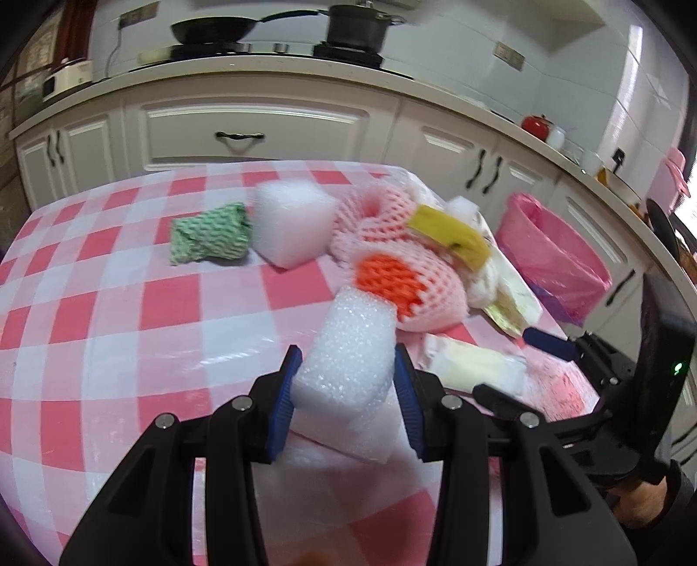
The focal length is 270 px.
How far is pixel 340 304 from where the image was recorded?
0.143m

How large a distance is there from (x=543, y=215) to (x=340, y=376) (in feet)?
1.813

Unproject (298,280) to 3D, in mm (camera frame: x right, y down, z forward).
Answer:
(-44, -5, 242)

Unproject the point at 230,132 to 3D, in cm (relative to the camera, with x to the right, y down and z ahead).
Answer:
(-28.9, -38.2, 54.0)

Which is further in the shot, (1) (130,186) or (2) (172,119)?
(2) (172,119)

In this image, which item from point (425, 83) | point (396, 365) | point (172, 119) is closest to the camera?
point (396, 365)

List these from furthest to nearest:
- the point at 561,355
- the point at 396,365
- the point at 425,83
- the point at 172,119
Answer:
the point at 425,83, the point at 172,119, the point at 561,355, the point at 396,365

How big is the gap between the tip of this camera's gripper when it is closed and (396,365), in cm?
2.6

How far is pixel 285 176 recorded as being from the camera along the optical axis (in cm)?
39.1

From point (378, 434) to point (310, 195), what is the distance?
19.1 centimetres

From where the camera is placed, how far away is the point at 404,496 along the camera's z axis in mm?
131

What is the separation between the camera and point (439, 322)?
0.657ft

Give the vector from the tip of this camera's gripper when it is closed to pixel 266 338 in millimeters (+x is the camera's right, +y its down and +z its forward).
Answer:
(-61, 4, 63)

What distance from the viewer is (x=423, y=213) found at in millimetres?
207

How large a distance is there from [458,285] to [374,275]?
6.5 centimetres

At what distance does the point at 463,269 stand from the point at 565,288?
245mm

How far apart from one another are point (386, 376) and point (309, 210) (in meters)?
0.150

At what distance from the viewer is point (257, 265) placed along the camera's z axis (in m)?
0.244

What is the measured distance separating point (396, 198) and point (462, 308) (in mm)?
111

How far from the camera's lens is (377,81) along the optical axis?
0.459m

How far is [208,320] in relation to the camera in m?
0.192

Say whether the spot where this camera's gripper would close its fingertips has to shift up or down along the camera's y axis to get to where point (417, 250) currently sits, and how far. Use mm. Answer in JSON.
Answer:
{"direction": "up", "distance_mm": 61}

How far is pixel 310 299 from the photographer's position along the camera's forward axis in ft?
0.754

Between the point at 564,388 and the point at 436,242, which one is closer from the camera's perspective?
the point at 436,242

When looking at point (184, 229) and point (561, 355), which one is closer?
point (561, 355)

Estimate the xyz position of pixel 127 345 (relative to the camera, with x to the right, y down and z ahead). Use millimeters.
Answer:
(-172, 46, 154)

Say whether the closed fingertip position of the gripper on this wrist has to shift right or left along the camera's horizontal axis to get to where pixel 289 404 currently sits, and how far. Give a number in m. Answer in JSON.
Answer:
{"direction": "left", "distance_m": 0.023}
